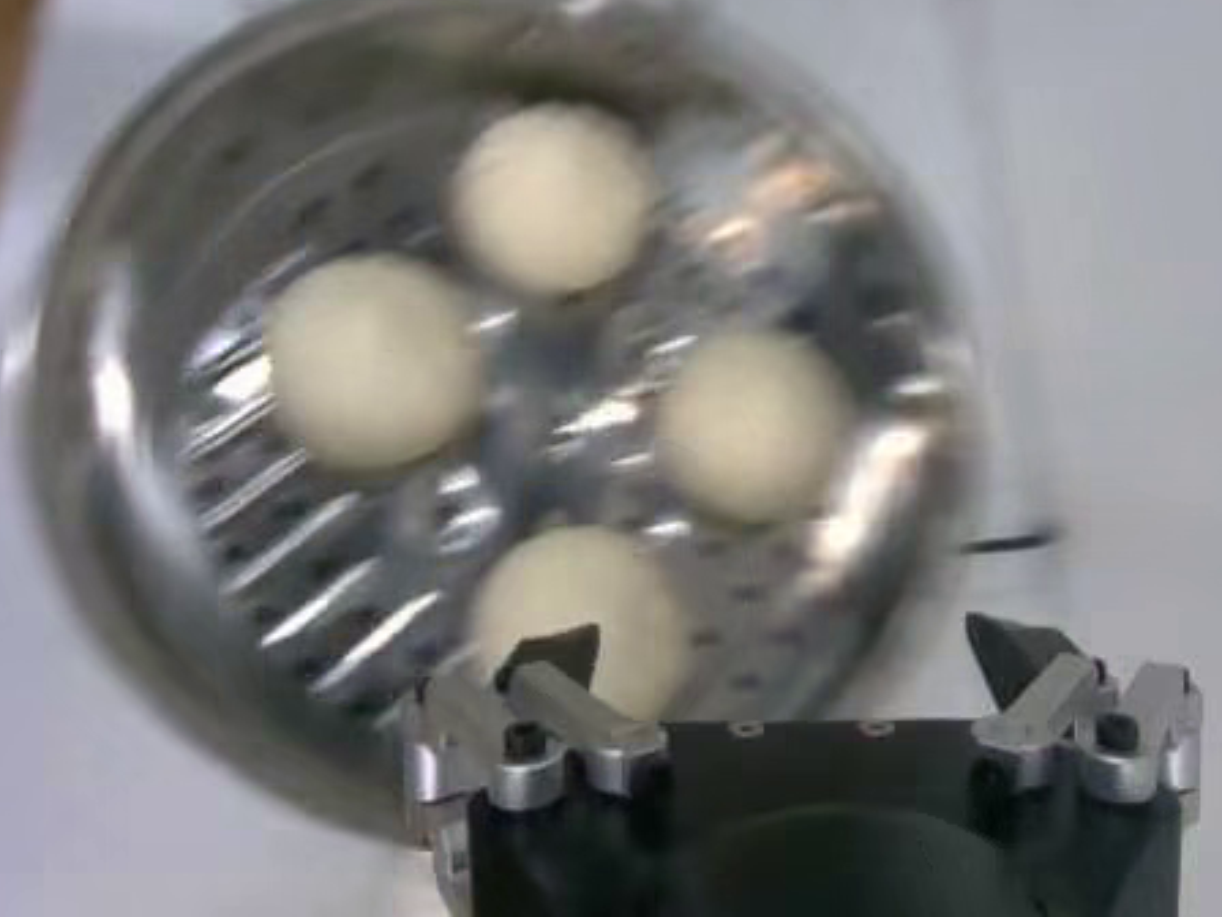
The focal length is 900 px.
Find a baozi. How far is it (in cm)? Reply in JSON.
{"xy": [375, 358], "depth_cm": 29.4}
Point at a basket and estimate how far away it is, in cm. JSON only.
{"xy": [110, 476], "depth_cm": 27.4}
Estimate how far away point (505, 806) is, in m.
0.14
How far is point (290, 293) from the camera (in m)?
0.30
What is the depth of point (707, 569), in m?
0.35
